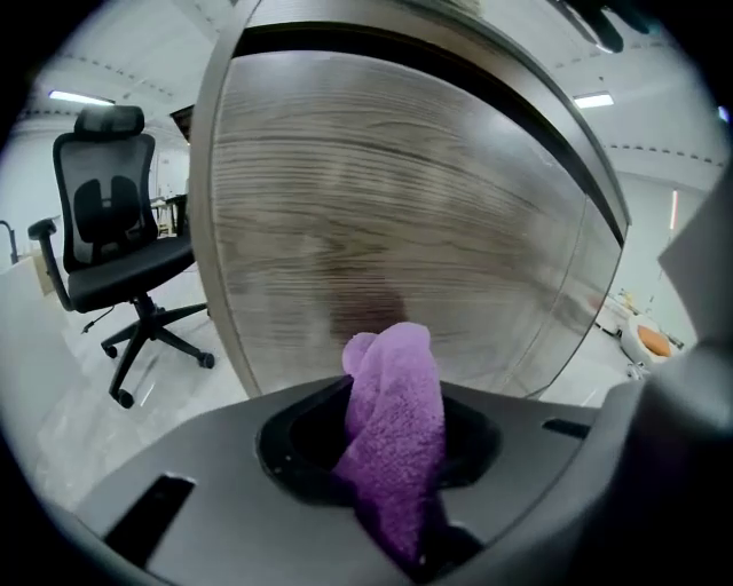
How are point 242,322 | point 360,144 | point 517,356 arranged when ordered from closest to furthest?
point 360,144 < point 242,322 < point 517,356

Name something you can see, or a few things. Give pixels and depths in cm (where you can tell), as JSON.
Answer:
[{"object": "black office chair", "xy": [110, 218]}, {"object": "door", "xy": [402, 207], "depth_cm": 9.8}, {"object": "purple cloth", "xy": [395, 419]}]

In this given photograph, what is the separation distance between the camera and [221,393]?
437 millimetres

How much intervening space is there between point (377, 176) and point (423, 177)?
28 millimetres

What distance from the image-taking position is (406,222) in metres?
0.102

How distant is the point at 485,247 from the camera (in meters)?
0.119

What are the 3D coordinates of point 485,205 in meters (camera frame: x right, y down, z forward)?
(0.084, -0.063, 0.104)

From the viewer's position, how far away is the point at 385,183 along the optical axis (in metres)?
0.090

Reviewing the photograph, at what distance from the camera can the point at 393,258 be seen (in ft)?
0.364

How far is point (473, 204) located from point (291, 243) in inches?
4.85

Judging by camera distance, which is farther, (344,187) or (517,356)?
(517,356)

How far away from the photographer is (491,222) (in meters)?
0.111

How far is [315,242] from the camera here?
0.322ft

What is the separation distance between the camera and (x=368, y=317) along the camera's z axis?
127 millimetres

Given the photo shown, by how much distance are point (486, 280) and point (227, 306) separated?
8.09 inches

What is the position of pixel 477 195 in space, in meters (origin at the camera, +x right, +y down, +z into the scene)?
(0.075, -0.068, 0.100)

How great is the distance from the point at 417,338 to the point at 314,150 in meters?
0.118

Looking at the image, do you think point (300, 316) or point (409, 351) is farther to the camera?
point (300, 316)
